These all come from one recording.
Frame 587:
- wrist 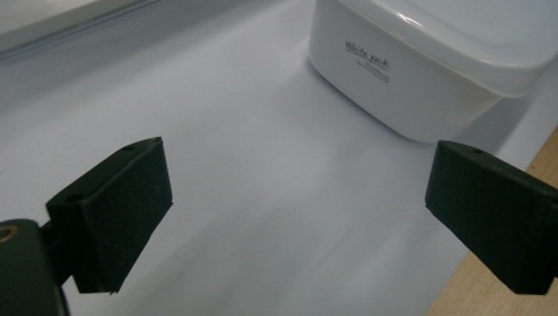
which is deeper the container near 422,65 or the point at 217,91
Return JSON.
{"answer": "point at 217,91"}
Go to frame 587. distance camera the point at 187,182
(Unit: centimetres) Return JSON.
{"answer_cm": 14.0}
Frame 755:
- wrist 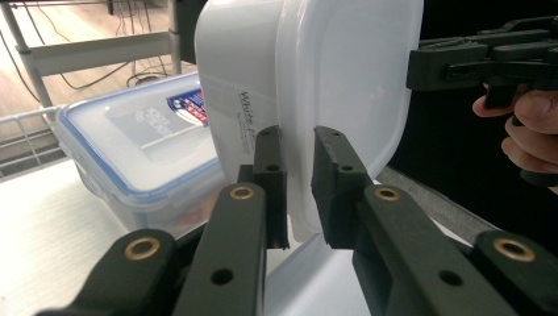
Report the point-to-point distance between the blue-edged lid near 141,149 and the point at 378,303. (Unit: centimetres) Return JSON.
{"answer_cm": 17.4}
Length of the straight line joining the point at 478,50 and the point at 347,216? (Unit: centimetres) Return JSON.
{"answer_cm": 14.0}
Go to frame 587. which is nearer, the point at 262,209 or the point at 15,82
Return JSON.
{"answer": "point at 262,209"}
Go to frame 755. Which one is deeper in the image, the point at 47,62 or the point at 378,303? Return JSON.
{"answer": "point at 47,62"}
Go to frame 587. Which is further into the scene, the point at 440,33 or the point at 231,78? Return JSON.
{"answer": "point at 231,78"}
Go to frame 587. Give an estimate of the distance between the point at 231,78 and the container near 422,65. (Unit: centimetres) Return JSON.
{"answer_cm": 10.6}
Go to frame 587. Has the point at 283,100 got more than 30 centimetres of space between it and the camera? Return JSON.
{"answer": false}
